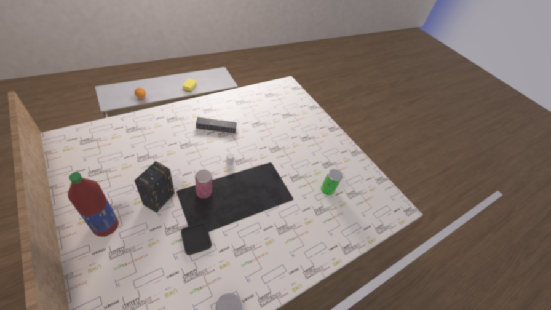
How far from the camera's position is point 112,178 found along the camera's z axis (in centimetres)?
119.5

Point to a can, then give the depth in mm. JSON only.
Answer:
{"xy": [203, 183], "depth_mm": 1116}

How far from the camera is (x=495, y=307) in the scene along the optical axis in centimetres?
194.0

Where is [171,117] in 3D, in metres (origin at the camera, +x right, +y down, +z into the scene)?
(-0.531, -0.191, 1.474)

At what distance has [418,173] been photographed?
8.673 feet

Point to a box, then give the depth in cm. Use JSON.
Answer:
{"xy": [155, 186], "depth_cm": 103.0}

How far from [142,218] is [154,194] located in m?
0.136

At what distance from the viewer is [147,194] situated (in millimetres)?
1044

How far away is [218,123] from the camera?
144.3cm

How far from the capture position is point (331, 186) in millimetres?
1254

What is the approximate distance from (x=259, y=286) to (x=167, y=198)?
0.496 metres

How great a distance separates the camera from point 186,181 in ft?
4.073

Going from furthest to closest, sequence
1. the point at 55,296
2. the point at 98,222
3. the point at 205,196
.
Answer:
1. the point at 205,196
2. the point at 98,222
3. the point at 55,296

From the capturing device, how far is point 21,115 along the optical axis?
1101 millimetres

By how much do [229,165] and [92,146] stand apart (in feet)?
2.012

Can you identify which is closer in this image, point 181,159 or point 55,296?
point 55,296

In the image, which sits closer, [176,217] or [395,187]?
[176,217]

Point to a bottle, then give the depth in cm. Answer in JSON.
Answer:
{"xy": [92, 205], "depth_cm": 89.2}

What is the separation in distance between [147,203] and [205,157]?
0.341m

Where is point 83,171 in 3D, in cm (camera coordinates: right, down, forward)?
(-80.0, 6.8, 119.6)
